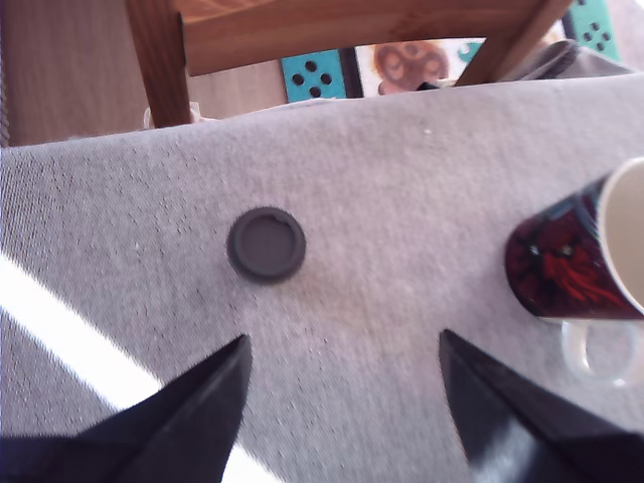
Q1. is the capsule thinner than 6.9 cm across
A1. Yes.

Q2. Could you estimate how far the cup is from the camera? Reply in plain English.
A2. Estimated at 21.2 cm.

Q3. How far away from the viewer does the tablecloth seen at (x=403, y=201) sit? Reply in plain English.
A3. About 26.4 cm.

